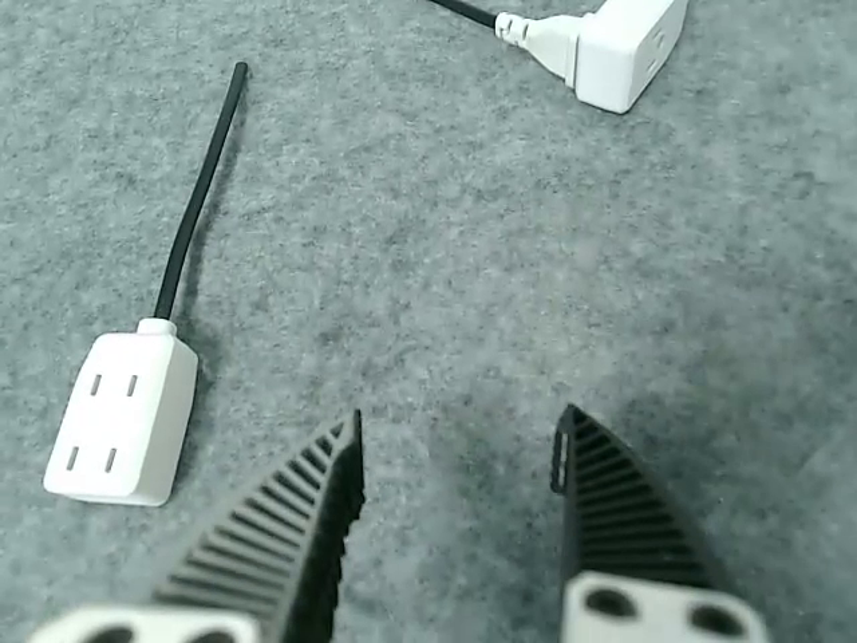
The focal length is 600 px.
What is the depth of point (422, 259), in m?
0.183
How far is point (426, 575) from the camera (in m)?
0.149
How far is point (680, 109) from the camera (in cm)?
19.0
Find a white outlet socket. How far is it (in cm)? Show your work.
Location: (118, 418)
Edge pixels: (102, 503), (148, 319)
Size in pixels = √((148 - 102)² + (503 - 319)²) = 190 px
Real size ≈ 5.0 cm
Depth = focal length · real size / size in pixels = 600 · 5.0 / 190 = 15.8 cm
